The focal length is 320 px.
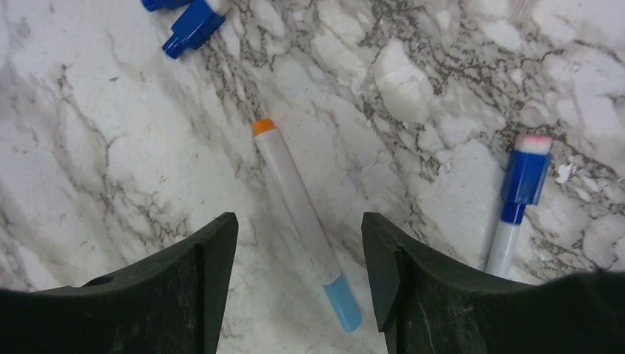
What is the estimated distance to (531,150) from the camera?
0.134m

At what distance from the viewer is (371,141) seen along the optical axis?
16.0 cm

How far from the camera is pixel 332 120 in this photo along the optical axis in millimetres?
162

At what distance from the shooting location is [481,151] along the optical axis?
15.0 cm

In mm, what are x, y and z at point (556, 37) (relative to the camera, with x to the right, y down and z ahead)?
(103, -61, 135)

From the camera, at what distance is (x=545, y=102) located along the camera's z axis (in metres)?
0.140

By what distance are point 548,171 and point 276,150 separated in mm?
130

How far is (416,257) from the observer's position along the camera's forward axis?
8.9cm

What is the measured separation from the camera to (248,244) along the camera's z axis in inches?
7.36

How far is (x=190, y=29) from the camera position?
0.158 m

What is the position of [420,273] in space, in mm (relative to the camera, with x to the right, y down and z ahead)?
(26, 23, 78)

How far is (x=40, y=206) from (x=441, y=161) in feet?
0.850

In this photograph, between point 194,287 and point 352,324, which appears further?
point 352,324

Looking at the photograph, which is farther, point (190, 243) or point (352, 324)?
point (352, 324)

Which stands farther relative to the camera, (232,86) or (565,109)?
(232,86)

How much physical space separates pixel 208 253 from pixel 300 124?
0.281 feet

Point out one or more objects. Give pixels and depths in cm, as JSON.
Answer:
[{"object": "dark-blue cap", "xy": [524, 181], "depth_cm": 13.6}, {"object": "light-blue cap", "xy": [345, 304], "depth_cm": 17.1}, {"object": "white pen", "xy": [295, 200], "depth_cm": 17.3}]

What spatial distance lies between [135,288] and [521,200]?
5.79 inches
